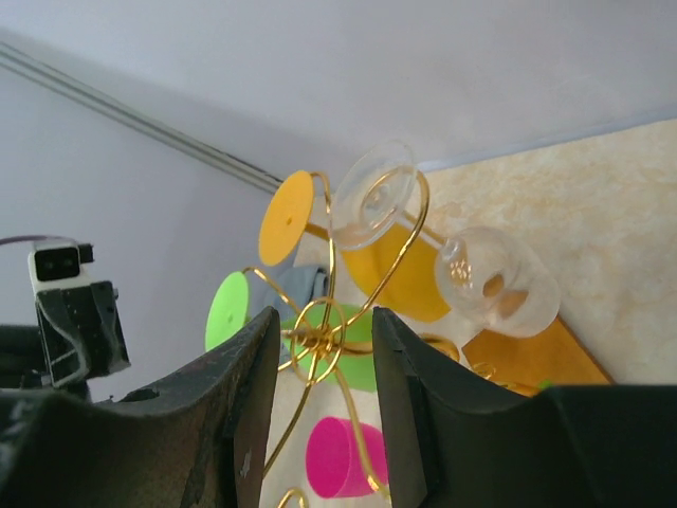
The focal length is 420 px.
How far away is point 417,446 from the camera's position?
0.242 feet

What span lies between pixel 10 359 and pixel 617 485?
1.799 ft

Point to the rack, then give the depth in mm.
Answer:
[317,333], 270 mm

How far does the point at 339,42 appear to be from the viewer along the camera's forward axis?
0.512 metres

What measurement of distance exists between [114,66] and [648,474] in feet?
2.825

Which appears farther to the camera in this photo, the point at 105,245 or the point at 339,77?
the point at 105,245

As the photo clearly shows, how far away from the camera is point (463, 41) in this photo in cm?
45.5

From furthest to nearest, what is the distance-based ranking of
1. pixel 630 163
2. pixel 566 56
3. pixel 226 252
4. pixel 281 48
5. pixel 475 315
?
pixel 226 252 → pixel 281 48 → pixel 630 163 → pixel 566 56 → pixel 475 315

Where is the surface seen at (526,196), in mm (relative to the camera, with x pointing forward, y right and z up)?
(558, 254, 83)

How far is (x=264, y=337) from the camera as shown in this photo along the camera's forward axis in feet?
0.370

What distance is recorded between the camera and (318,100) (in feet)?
2.113

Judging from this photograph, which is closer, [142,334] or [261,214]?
[142,334]

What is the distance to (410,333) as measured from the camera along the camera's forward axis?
4.46 inches

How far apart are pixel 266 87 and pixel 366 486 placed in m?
0.573

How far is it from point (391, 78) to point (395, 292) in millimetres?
340

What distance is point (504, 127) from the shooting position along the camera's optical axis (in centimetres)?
57.7

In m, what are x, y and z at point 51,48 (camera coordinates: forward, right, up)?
(0.703, -0.493, 0.359)

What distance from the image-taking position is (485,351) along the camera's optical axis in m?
0.508
